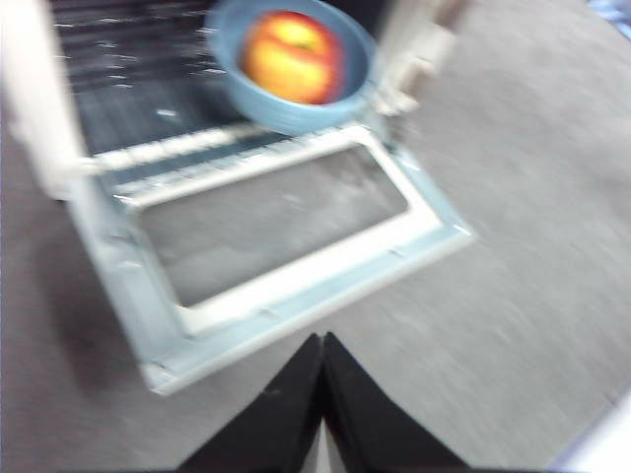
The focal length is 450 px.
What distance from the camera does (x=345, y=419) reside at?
0.273ft

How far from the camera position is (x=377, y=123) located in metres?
0.511

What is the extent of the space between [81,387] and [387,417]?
279 mm

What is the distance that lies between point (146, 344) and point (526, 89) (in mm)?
606

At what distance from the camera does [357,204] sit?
0.442m

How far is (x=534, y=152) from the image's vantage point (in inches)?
22.45

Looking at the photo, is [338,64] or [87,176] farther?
[338,64]

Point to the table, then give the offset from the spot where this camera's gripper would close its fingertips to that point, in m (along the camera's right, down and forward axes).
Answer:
(513,247), offset (0.199, -0.018, 0.348)

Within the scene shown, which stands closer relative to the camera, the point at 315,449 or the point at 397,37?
the point at 315,449

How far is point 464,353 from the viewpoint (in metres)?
0.387

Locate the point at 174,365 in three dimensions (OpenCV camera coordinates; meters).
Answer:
(-0.095, 0.082, 0.288)

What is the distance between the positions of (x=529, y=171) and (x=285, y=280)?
0.372 metres

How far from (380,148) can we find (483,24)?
1.227 feet

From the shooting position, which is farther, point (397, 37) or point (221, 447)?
point (397, 37)

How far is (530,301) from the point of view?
0.440 metres

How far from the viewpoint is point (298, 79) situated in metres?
0.360

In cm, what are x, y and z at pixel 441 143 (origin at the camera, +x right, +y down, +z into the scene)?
(13.9, -11.0, 52.7)

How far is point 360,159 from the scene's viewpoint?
1.559ft
